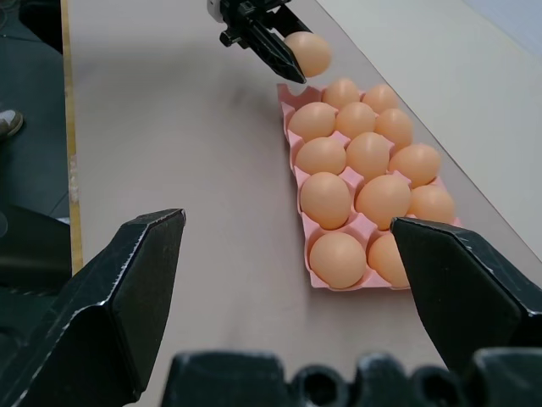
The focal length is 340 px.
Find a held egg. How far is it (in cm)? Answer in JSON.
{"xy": [308, 53], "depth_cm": 32.0}
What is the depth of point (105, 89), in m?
0.349
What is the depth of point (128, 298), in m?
0.061
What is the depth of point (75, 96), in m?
0.336
